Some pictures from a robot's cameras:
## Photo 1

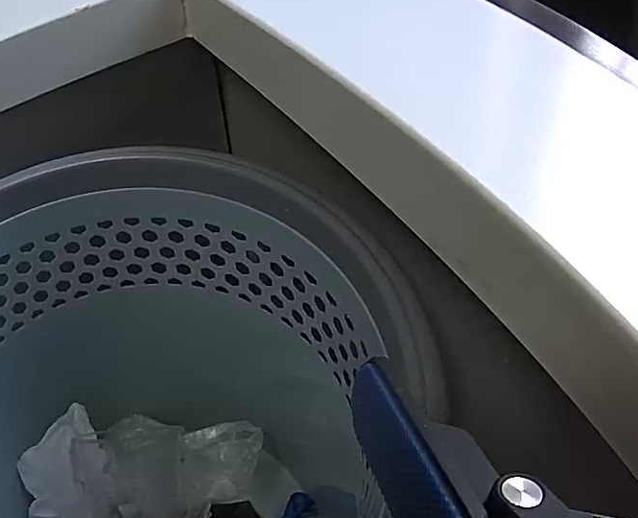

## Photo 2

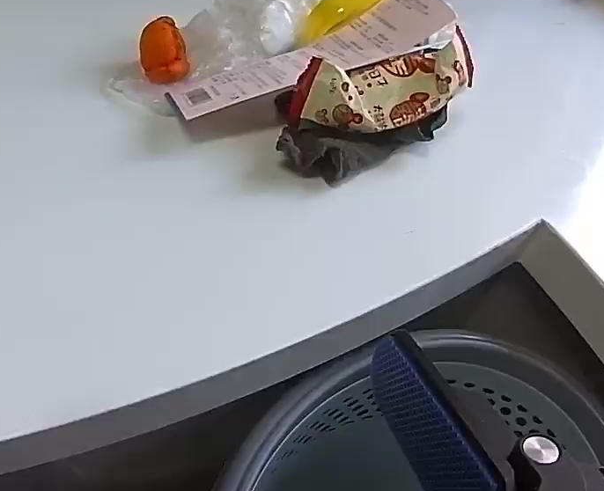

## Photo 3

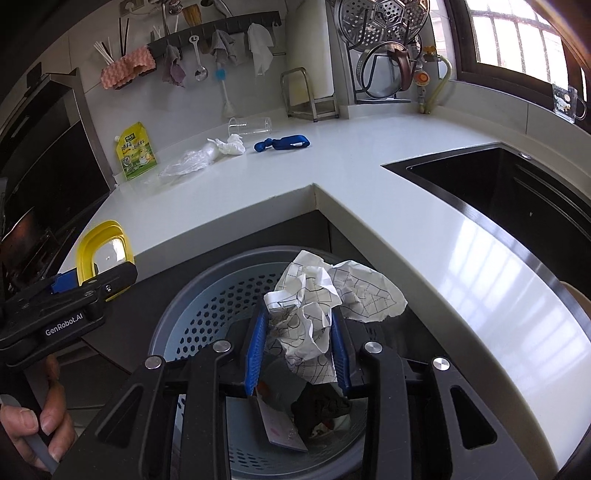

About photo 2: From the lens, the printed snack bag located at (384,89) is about 29.8 cm away.
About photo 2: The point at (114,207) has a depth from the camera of 25.1 cm.
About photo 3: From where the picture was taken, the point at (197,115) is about 60.0 cm away.
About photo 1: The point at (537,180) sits 16.1 cm from the camera.
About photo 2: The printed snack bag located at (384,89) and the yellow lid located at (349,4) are 6.9 cm apart.
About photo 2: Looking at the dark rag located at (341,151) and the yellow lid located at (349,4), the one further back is the yellow lid.
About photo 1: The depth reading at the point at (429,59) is 20.2 cm.
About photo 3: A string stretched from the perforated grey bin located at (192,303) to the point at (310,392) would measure 25.9 cm.
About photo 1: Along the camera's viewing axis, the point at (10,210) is 27.7 cm out.
